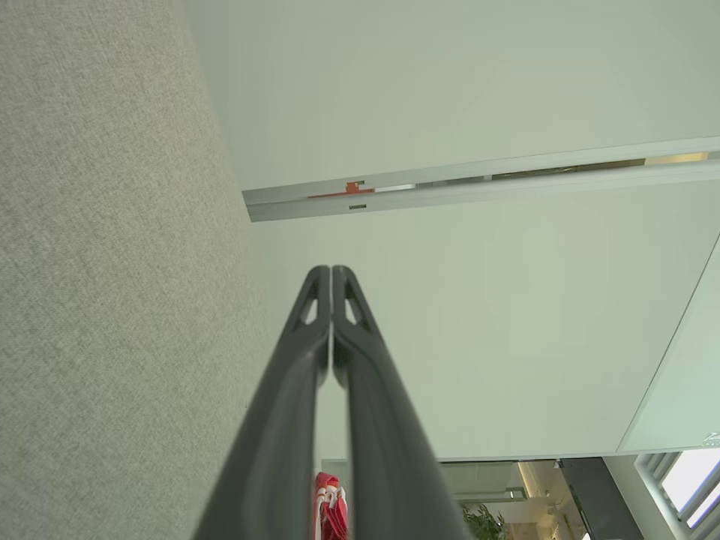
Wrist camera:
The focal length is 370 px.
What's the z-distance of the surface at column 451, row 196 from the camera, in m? About 0.680 meters
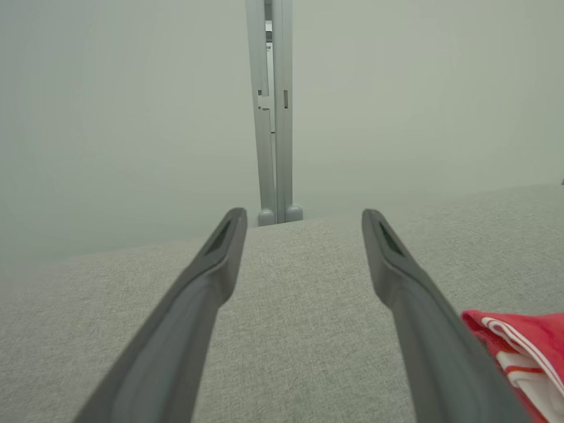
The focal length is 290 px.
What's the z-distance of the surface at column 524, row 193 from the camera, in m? About 0.444 meters
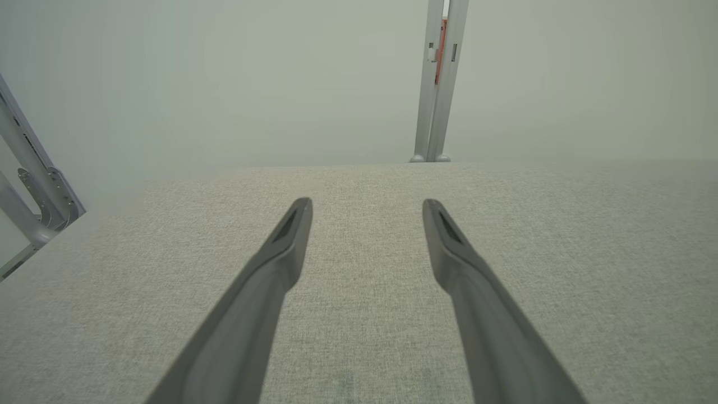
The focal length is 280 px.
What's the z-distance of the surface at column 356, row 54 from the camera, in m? About 0.583 meters
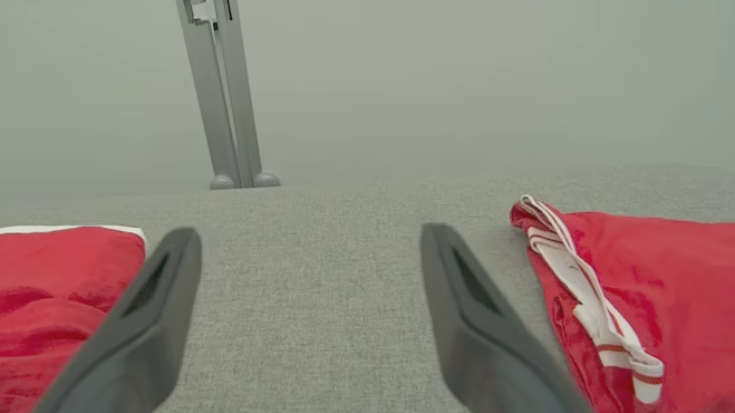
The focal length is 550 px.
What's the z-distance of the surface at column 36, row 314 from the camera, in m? About 0.275 meters
